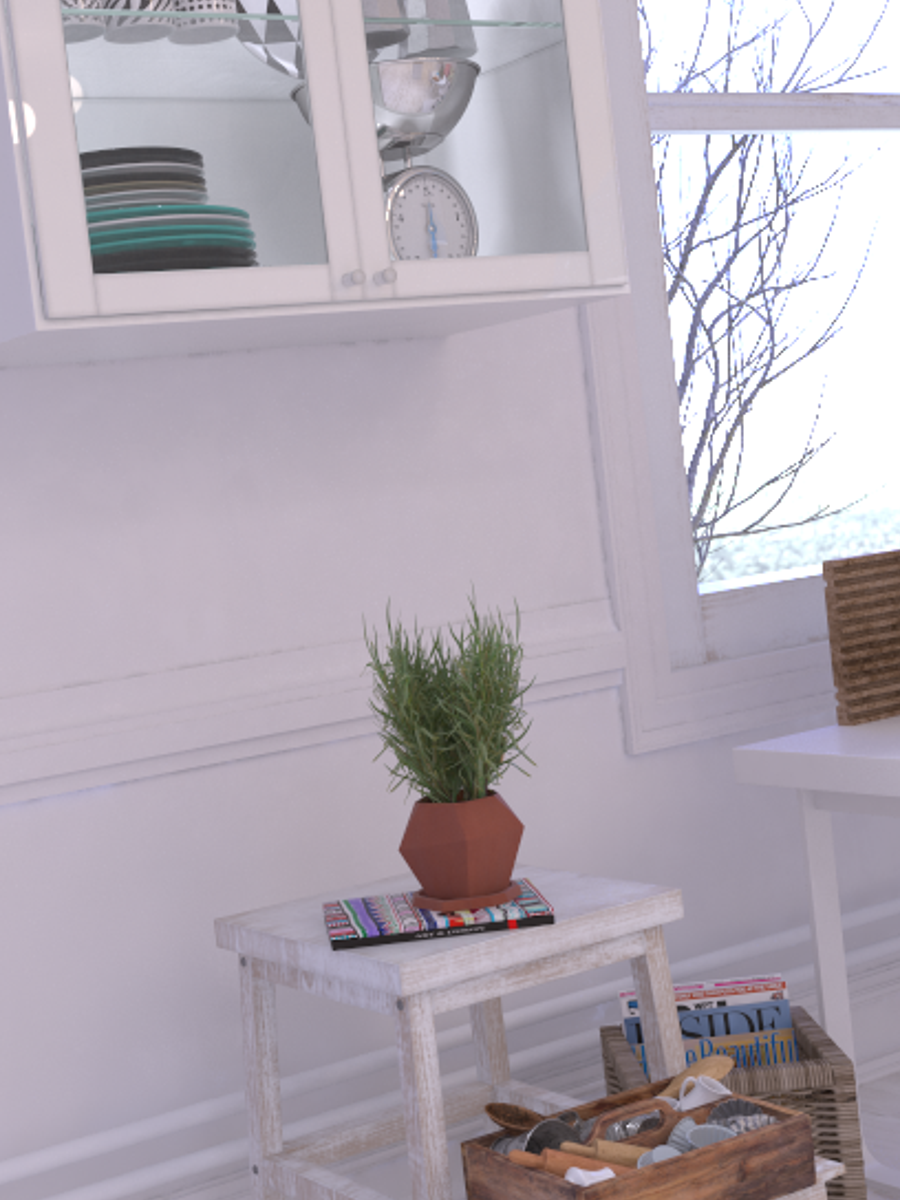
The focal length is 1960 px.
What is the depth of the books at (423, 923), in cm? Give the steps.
Edge pixels: (326, 924), (547, 901)
True size ~ 25.3 cm
Apparent size = sqrt((547 - 326)**2 + (924 - 901)**2) = 222 px
Depth = focal length * true size / apparent size = 1960 * 25.3 / 222 = 223.4 cm
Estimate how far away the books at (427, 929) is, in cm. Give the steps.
Edge pixels: (326, 929), (548, 907)
True size ~ 25.4 cm
Apparent size = sqrt((548 - 326)**2 + (929 - 907)**2) = 223 px
Depth = focal length * true size / apparent size = 1960 * 25.4 / 223 = 223.2 cm
